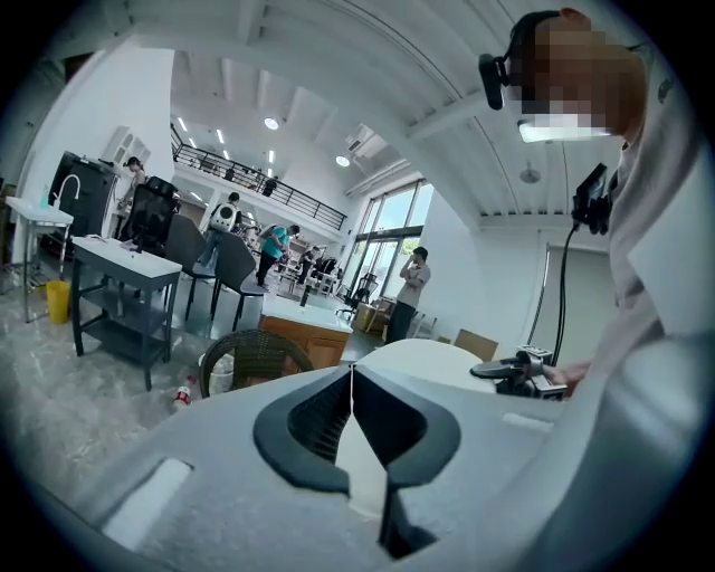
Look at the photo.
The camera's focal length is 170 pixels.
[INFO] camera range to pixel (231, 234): 111.2 centimetres
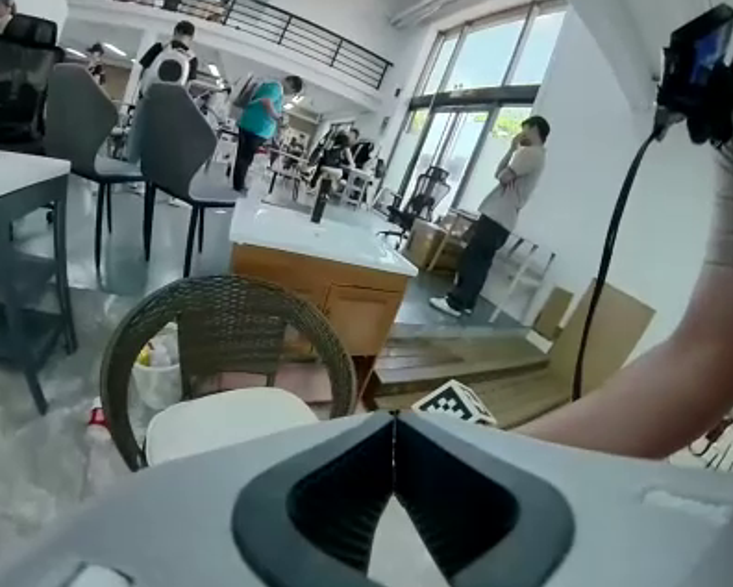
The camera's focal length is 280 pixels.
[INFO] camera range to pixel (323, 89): 545.3 centimetres
